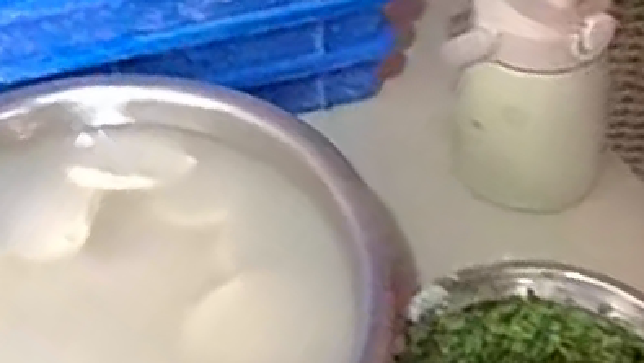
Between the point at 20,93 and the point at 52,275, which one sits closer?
the point at 52,275

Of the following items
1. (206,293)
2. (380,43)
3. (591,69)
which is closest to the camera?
(206,293)

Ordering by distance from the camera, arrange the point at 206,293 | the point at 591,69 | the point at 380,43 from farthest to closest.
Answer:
1. the point at 380,43
2. the point at 591,69
3. the point at 206,293

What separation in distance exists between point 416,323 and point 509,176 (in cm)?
15.3

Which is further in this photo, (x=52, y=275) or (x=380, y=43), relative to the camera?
(x=380, y=43)

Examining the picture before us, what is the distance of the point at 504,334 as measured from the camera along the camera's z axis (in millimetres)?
620

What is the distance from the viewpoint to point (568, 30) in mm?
634

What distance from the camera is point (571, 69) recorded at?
0.658 metres

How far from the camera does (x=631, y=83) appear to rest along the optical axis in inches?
56.60

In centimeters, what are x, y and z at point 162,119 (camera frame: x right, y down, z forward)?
(-11.2, -4.3, 67.3)

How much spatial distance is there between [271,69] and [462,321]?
0.902ft

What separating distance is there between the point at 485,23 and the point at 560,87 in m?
0.066

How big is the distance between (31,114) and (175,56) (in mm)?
127

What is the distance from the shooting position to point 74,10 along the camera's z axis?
27.51 inches

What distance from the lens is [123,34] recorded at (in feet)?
2.380

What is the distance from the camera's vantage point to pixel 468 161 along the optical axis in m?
0.741

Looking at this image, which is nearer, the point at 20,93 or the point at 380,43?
the point at 20,93

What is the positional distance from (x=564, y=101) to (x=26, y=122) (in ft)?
1.244

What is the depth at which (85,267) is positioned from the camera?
632mm

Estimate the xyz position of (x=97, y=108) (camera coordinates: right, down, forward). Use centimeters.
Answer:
(-15.9, -5.1, 67.3)

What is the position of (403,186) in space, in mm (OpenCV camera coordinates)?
(81, 4, 1008)

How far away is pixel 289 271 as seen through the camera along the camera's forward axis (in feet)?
1.969

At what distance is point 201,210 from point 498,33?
231 mm
